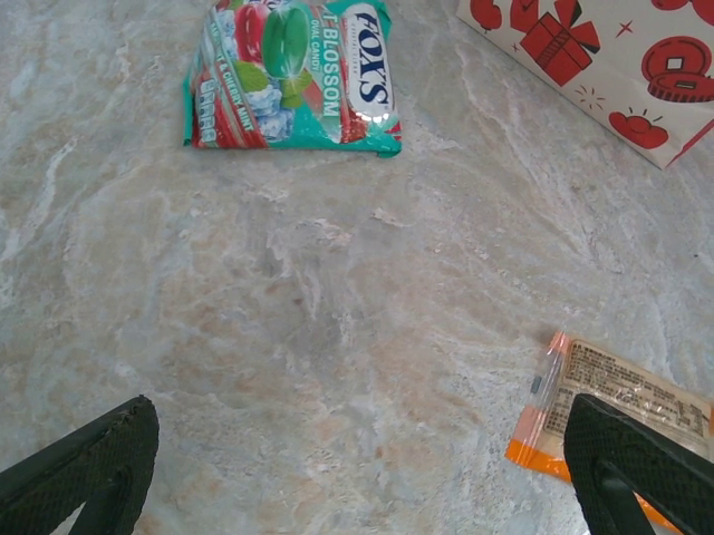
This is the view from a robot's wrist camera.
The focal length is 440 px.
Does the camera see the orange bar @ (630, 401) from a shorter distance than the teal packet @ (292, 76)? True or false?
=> true
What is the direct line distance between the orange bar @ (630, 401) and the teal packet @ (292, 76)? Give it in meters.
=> 0.278 m
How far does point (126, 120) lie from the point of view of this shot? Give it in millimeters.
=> 301 mm
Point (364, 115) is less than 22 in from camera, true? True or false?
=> true
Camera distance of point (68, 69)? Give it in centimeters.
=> 31.7 cm
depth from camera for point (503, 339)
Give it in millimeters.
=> 255 mm
